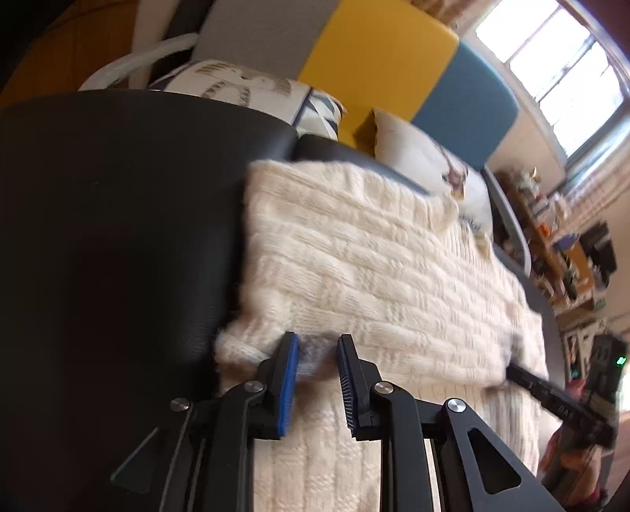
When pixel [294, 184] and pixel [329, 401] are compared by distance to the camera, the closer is pixel [329, 401].
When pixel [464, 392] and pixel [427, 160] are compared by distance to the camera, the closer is pixel [464, 392].
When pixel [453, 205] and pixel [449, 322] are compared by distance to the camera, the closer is pixel [449, 322].
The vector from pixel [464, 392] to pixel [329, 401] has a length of 0.139 metres.
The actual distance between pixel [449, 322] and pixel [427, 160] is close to 0.579 metres.
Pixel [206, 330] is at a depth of 0.125 metres.
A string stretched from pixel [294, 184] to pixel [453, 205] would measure 0.197 metres.
